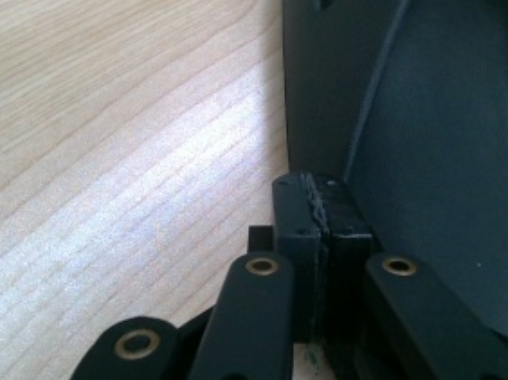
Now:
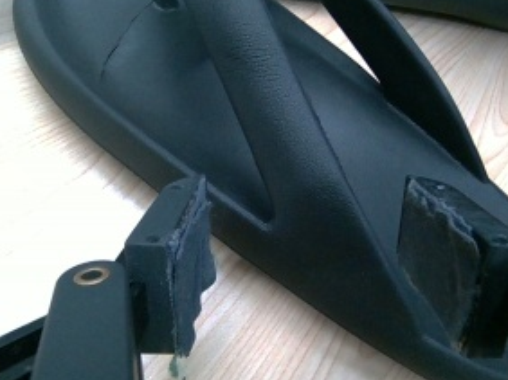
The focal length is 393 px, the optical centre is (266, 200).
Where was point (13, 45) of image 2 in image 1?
out of view
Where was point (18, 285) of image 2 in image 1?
[191, 113]
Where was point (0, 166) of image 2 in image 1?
[163, 2]
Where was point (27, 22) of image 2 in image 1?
out of view
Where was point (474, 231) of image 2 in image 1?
on the gripper
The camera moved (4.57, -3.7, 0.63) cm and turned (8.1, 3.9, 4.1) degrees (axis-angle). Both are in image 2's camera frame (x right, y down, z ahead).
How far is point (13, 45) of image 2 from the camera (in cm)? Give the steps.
In image 1: out of view, so can't triangulate
Depth ~ 16.8 cm
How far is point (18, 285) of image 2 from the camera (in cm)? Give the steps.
In image 1: (191, 113)
Lens distortion: small
With the camera's turn undone = (191, 113) rotated by (-8.1, -3.9, -4.1) degrees = (161, 175)
Parallax in x = 161 - 18 = 143 px
Pixels from centre = 161 - 266 = -105 px
Depth = (focal length * move right - pixels from centre * move ahead) / parallax = (393 * 4.57 - (-105) * 0.63) / 143 = (1796.01 - (-66.15)) / 143 = 1862.16 / 143 = 13.0 cm
